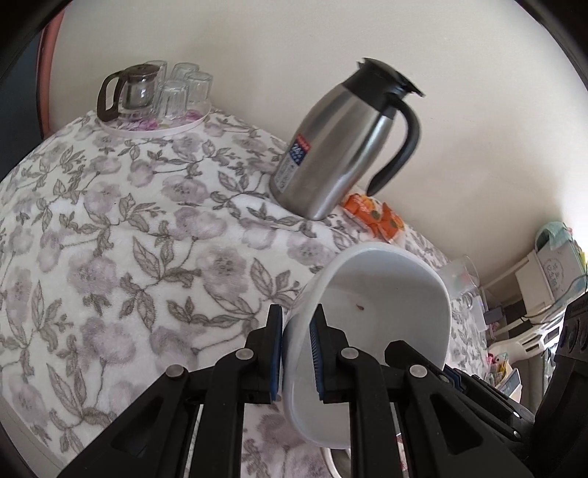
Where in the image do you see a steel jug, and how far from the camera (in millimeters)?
(338, 139), 267 millimeters

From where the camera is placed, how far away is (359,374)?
0.214 feet

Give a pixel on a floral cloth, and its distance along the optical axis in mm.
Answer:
[110,228], 212 mm

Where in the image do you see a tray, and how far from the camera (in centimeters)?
[154, 127], 31.7 centimeters

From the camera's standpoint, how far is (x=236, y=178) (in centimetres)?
35.3

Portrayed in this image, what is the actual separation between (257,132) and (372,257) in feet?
1.49

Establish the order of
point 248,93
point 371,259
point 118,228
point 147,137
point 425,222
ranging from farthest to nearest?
point 425,222 → point 248,93 → point 147,137 → point 118,228 → point 371,259

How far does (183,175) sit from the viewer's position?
0.31 metres

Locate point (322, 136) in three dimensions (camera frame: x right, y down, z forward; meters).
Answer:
(0.039, -0.155, 0.270)

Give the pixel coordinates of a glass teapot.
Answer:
(128,92)

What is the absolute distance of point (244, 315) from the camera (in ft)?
0.81

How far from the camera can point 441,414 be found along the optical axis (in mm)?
47

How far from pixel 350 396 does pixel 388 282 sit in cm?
9.5

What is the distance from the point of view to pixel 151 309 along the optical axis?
0.661 feet

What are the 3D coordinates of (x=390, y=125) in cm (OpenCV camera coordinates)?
(13.2, -17.3, 25.0)

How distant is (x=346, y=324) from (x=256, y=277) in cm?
14.8

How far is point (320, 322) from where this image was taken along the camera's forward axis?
0.312 feet

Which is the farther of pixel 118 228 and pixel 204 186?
pixel 204 186

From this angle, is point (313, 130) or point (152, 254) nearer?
point (152, 254)

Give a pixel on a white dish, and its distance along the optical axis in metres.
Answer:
(374, 316), 0.162 metres

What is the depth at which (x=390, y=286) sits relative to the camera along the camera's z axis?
0.14 metres

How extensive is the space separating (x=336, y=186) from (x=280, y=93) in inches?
11.67
